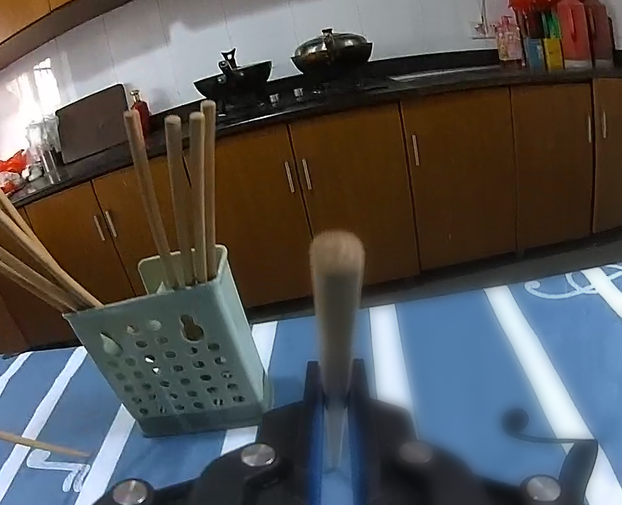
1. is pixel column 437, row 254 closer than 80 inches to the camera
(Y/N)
Y
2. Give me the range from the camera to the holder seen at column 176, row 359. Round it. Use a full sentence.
The distance from the camera to the holder seen at column 176, row 359 is 12 inches.
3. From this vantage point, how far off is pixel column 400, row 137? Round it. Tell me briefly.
Pixel column 400, row 137 sits 53 inches from the camera.
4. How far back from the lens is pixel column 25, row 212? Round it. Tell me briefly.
The depth of pixel column 25, row 212 is 55 inches.
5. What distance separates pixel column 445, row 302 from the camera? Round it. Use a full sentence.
Pixel column 445, row 302 lies at roughly 17 inches from the camera.
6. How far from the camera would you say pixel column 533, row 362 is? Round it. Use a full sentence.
Relative to the camera, pixel column 533, row 362 sits at a depth of 12 inches.
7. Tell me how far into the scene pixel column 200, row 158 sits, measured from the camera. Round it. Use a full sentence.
From where the picture was taken, pixel column 200, row 158 is about 8 inches away.
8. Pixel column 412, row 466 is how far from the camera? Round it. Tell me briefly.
The depth of pixel column 412, row 466 is 3 inches.
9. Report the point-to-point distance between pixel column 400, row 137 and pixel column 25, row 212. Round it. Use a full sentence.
The real-world distance between pixel column 400, row 137 and pixel column 25, row 212 is approximately 59 inches.
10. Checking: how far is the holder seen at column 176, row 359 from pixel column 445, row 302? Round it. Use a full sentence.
The segment joining the holder seen at column 176, row 359 and pixel column 445, row 302 has a length of 11 inches.
